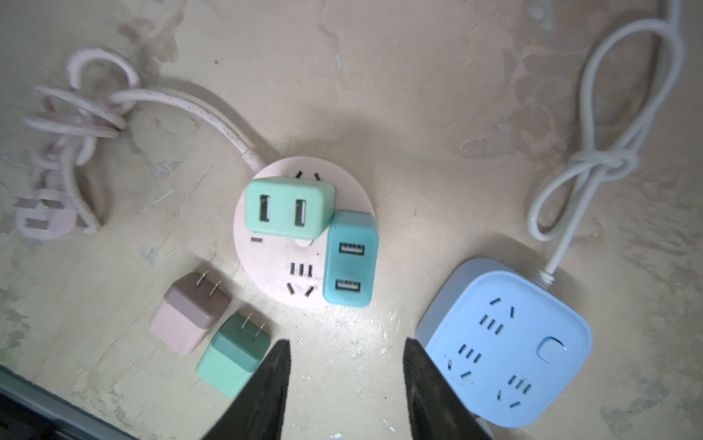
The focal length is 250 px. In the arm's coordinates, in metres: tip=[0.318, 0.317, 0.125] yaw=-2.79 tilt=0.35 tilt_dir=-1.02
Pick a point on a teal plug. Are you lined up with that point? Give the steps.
Teal plug: pixel (349, 259)
Going straight down, the gripper lands at: (349, 312)
Error right in the picture ≈ 0.000 m
Error up in the picture ≈ 0.028 m
Picture right, in the arm's axes = (cos(yaw), sin(yaw)) = (cos(-2.79), sin(-2.79)) = (-0.939, -0.344)
Picture up, in the arm's axes = (-sin(yaw), cos(yaw)) = (0.344, -0.939)
Move = error right × picture right + error up × picture up = 0.000 × (-0.939, -0.344) + 0.028 × (0.344, -0.939) = (0.010, -0.026) m
Goal = tip + move = (0.318, 0.317) + (0.010, -0.026) = (0.328, 0.291) m
Length of the move = √(0.010² + (-0.026)²) = 0.028 m
Lined up (within 0.02 m)? 0.028 ≥ 0.02, so no
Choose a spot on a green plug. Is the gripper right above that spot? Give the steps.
Green plug: pixel (233, 352)
Going straight down, the gripper lands at: (349, 312)
Error right in the picture ≈ -0.092 m
Error up in the picture ≈ -0.059 m
Picture right, in the arm's axes = (cos(yaw), sin(yaw)) = (cos(-2.79), sin(-2.79)) = (-0.939, -0.344)
Picture up, in the arm's axes = (-sin(yaw), cos(yaw)) = (0.344, -0.939)
Move = error right × picture right + error up × picture up = -0.092 × (-0.939, -0.344) + (-0.059) × (0.344, -0.939) = (0.066, 0.087) m
Goal = tip + move = (0.318, 0.317) + (0.066, 0.087) = (0.384, 0.404) m
Length of the move = √(0.066² + 0.087²) = 0.109 m
Lined up (within 0.02 m)? 0.109 ≥ 0.02, so no
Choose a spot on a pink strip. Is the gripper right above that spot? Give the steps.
Pink strip: pixel (267, 259)
Going straight down, the gripper lands at: (349, 312)
Error right in the picture ≈ -0.060 m
Error up in the picture ≈ 0.013 m
Picture right, in the arm's axes = (cos(yaw), sin(yaw)) = (cos(-2.79), sin(-2.79)) = (-0.939, -0.344)
Picture up, in the arm's axes = (-sin(yaw), cos(yaw)) = (0.344, -0.939)
Move = error right × picture right + error up × picture up = -0.060 × (-0.939, -0.344) + 0.013 × (0.344, -0.939) = (0.061, 0.008) m
Goal = tip + move = (0.318, 0.317) + (0.061, 0.008) = (0.379, 0.325) m
Length of the move = √(0.061² + 0.008²) = 0.062 m
Lined up (within 0.02 m)? 0.062 ≥ 0.02, so no
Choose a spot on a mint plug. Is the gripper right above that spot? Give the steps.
Mint plug: pixel (285, 208)
Going straight down, the gripper lands at: (349, 312)
Error right in the picture ≈ -0.031 m
Error up in the picture ≈ 0.051 m
Picture right, in the arm's axes = (cos(yaw), sin(yaw)) = (cos(-2.79), sin(-2.79)) = (-0.939, -0.344)
Picture up, in the arm's axes = (-sin(yaw), cos(yaw)) = (0.344, -0.939)
Move = error right × picture right + error up × picture up = -0.031 × (-0.939, -0.344) + 0.051 × (0.344, -0.939) = (0.047, -0.037) m
Goal = tip + move = (0.318, 0.317) + (0.047, -0.037) = (0.365, 0.280) m
Length of the move = √(0.047² + (-0.037)²) = 0.060 m
Lined up (within 0.02 m)? 0.060 ≥ 0.02, so no
